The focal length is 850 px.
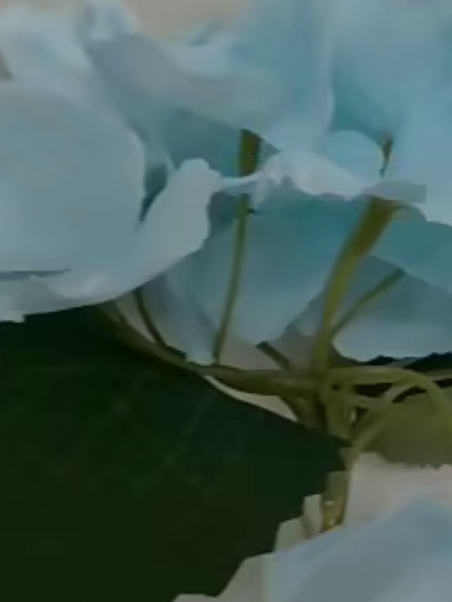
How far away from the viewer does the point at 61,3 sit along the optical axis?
0.562 feet

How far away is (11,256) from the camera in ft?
0.374

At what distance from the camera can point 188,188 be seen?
0.109 metres

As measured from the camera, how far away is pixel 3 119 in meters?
0.117

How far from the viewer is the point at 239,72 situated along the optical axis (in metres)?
0.118

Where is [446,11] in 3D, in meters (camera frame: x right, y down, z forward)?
(0.031, -0.041, 0.118)

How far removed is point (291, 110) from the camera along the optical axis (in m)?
0.117

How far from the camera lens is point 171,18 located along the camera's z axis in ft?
0.593

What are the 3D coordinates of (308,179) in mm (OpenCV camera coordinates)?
(10, -15, 105)

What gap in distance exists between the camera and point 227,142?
0.405ft

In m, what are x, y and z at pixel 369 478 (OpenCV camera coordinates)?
(0.037, 0.046, 0.214)

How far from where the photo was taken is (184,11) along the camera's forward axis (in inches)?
7.15
